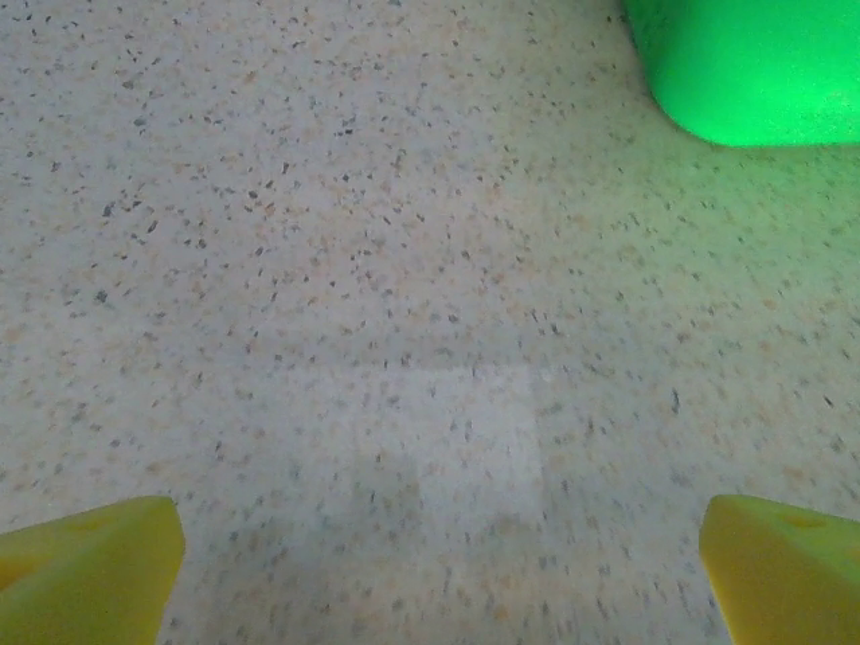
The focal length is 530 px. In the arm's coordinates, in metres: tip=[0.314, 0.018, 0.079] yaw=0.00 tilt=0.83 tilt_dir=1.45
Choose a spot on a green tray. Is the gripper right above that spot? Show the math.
Green tray: at (747, 73)
Going straight down, the gripper lands at: (411, 525)
Gap right in the picture ≈ 0.106 m
Gap up in the picture ≈ 0.138 m
Picture right, in the arm's axes = (cos(yaw), sin(yaw)) = (cos(0.00), sin(0.00)) = (1.000, 0.000)
Picture up, in the arm's axes = (-sin(yaw), cos(yaw)) = (0.000, 1.000)
Move = gap right × picture right + gap up × picture up = 0.106 × (1.000, 0.000) + 0.138 × (0.000, 1.000) = (0.106, 0.138) m
Target = tip + move = (0.314, 0.018) + (0.106, 0.138) = (0.420, 0.156) m
Length of the move = √(0.106² + 0.138²) = 0.174 m
Lined up (within 0.02 m)? 0.174 ≥ 0.02, so no
